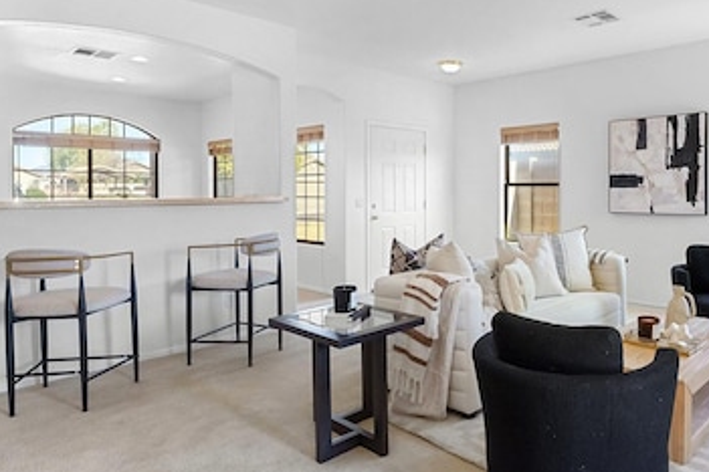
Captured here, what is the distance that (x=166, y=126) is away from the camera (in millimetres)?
8809

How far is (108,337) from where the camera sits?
432 centimetres

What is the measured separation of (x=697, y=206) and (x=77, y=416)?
5066 millimetres

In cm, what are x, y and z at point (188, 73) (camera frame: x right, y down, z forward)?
(-186, -193, 684)

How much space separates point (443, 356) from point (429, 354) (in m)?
0.09

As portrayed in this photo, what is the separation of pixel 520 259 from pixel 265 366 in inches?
75.8

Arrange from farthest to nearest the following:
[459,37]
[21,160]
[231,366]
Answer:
[21,160], [459,37], [231,366]

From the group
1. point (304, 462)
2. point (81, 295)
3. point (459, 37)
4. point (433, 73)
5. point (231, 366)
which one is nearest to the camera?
point (304, 462)

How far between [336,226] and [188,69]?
243cm

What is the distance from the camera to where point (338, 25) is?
476 centimetres

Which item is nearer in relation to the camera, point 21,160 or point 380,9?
point 380,9

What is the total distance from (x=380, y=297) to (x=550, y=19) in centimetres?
276

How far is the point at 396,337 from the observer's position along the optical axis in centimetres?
319

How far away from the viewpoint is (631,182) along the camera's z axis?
533 centimetres

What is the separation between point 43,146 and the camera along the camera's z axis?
8029 mm

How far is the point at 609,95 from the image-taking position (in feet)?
18.1

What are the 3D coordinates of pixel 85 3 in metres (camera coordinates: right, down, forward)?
(-1.72, -1.56, 3.97)

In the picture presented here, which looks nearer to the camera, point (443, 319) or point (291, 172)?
point (443, 319)

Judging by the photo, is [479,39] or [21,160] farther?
[21,160]

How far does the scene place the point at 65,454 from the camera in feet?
9.78

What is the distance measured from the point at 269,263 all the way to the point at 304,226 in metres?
2.30

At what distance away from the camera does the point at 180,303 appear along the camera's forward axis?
4626mm

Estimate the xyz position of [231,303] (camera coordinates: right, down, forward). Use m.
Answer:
(-0.95, 0.53, 4.89)
